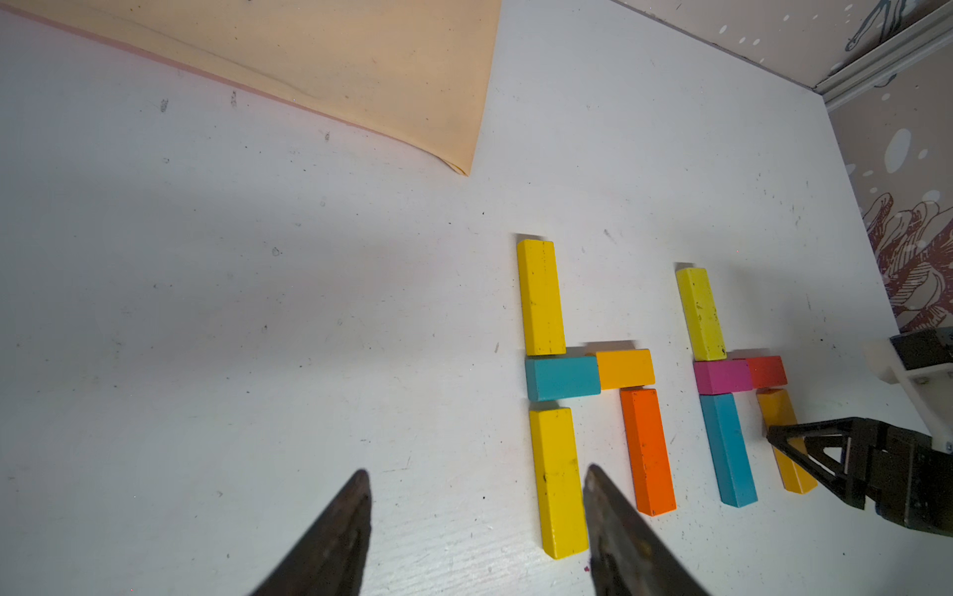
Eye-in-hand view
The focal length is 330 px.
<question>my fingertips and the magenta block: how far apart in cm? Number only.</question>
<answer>33.1</answer>
